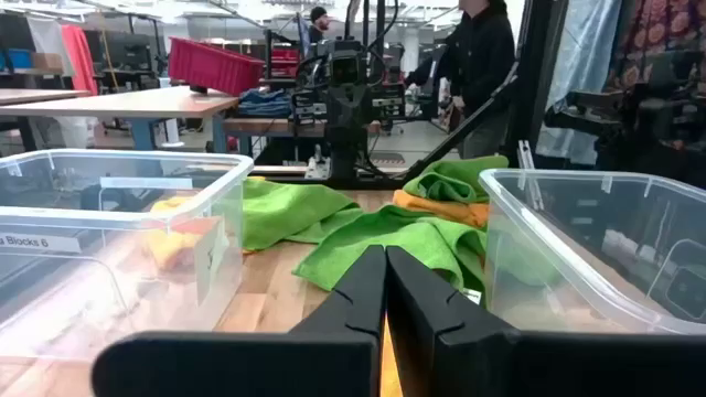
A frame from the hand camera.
is the point at x=686, y=293 further away than 24 inches from cam
Yes or no?
Answer:
no
I'd like the distance from the camera to the point at x=181, y=90. Use inches.
Answer:
83.9
So how far away from us is the point at x=372, y=377 in this picture (inches)?
Answer:
1.5
Depth estimate for the point at x=200, y=207, please. Use inches.
Answer:
10.4
What is the depth value of the point at x=464, y=322 (inches)?
Answer:
2.4
